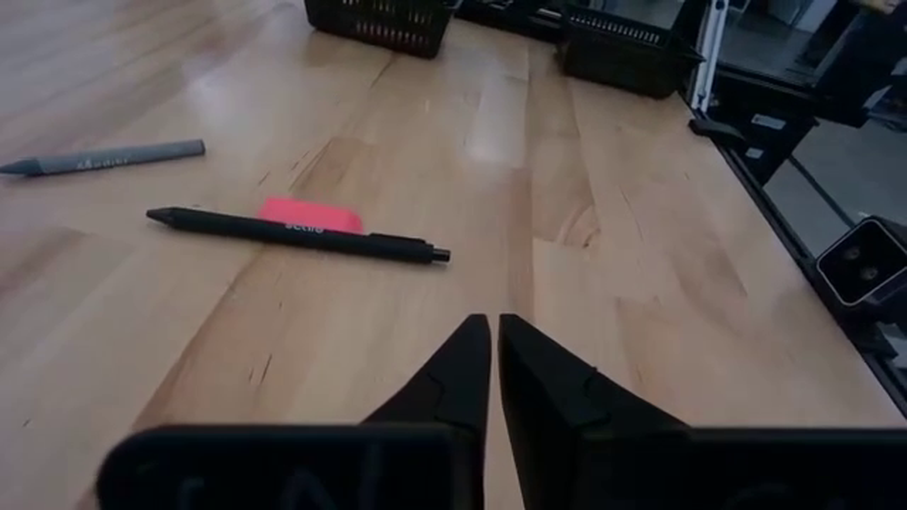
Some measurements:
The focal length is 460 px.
Question: how much do we translate the arm in the plane perpendicular to the gripper's axis to target the grey crayon near column 98, row 157
Use centimeters.
Answer: 20.0 left / 2.4 up

Question: Is the black pen near column 295, row 235 less than 21cm from the gripper's fingertips?
Answer: yes

Question: Could you work out how far sideways the hand has to go to line up with the pink eraser near column 313, row 214? Use centimeters.
Answer: 8.5 left

Question: Along the direction of approach, how far does the grey crayon near column 98, row 157 lie ahead of the tips? Use centimeters. Number only.
Answer: 14.6

Question: Quick check: fingertips to the pink eraser near column 313, row 214, along the approach axis, how far? Use centimeters. Number only.
Answer: 13.6

